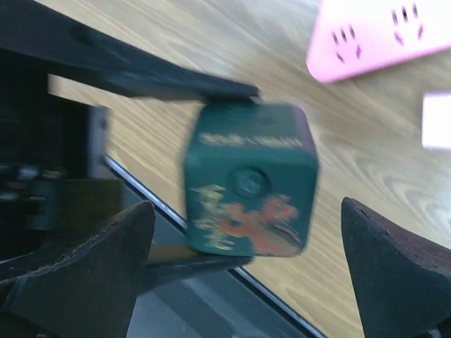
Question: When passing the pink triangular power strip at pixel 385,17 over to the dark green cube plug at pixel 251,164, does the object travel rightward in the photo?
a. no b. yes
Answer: a

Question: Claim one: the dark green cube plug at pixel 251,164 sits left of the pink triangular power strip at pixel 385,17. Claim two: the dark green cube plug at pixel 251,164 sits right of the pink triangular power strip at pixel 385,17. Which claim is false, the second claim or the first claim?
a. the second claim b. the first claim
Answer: a

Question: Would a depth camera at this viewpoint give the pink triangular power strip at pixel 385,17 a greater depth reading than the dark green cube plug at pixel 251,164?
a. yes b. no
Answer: a

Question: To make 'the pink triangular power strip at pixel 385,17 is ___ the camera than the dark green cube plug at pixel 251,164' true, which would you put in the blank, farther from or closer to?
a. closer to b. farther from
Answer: b

